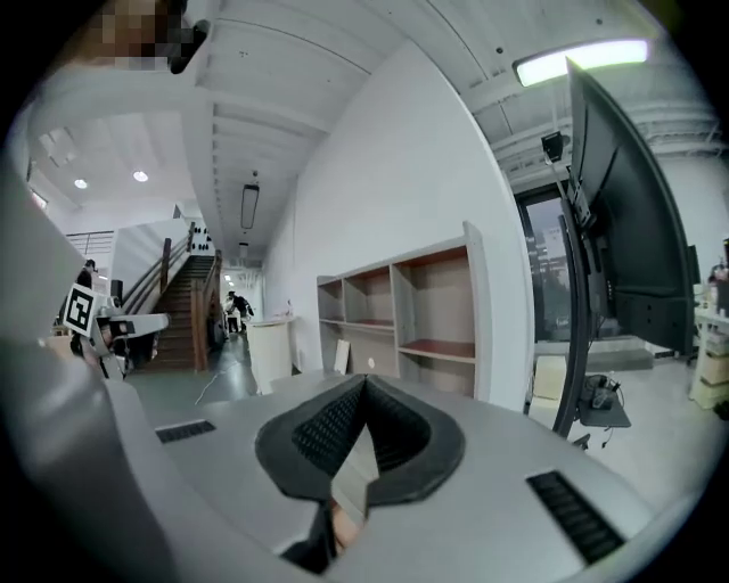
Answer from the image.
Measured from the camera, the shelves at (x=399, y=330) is 0.55 m away.
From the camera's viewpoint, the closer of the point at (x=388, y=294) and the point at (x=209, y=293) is the point at (x=388, y=294).
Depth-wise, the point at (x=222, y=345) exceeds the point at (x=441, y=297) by 2.65 m.
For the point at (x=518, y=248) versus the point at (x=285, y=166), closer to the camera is the point at (x=518, y=248).
